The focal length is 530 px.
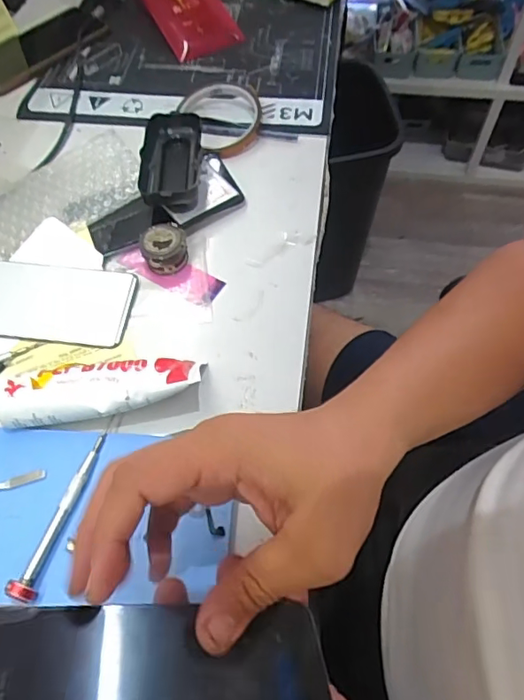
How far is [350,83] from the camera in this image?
108.4 centimetres

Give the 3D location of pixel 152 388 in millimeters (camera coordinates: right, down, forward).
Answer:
(-74, 25, 365)

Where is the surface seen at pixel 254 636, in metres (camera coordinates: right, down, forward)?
(-0.004, 0.131, 0.256)

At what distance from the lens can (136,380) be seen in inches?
14.59

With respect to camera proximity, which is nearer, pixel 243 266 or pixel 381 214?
pixel 243 266

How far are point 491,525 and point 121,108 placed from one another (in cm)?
52.0

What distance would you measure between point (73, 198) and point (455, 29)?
126.0 cm

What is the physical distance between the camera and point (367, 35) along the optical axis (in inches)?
52.91

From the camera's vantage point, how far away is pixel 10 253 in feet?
1.51

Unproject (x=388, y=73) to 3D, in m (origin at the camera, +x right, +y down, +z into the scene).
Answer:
(0.307, -0.672, 1.257)

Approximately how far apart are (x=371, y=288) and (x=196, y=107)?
88.0cm

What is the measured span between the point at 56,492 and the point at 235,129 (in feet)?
1.24

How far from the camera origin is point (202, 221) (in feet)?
1.54

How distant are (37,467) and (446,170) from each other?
1.47 m

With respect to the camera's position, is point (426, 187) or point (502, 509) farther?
point (426, 187)

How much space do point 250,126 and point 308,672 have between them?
1.509 ft

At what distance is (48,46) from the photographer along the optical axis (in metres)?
0.69

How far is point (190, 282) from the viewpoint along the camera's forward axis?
0.45m

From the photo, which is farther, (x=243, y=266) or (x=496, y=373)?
(x=243, y=266)

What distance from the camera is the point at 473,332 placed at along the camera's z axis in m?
0.34

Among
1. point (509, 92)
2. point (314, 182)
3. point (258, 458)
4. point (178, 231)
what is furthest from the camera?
point (509, 92)

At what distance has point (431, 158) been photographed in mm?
1532

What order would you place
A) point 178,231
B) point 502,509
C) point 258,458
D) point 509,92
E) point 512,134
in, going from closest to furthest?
1. point 258,458
2. point 502,509
3. point 178,231
4. point 509,92
5. point 512,134
